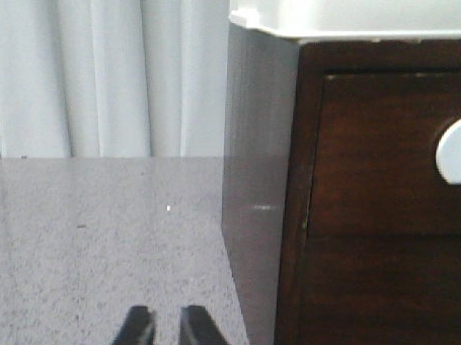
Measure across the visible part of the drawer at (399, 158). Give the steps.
Actual span: about 8.0 cm
Opposite edges: (399, 73), (399, 234)
Span in the image = 234 - 73 = 161 px
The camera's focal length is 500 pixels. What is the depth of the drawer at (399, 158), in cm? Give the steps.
Depth = focal length * actual span / span in the image = 500 * 8.0 / 161 = 24.8 cm
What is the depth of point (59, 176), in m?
0.725
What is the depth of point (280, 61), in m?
0.252
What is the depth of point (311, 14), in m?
0.218
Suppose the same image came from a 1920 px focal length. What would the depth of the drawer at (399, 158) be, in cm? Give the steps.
Depth = focal length * actual span / span in the image = 1920 * 8.0 / 161 = 95.4 cm
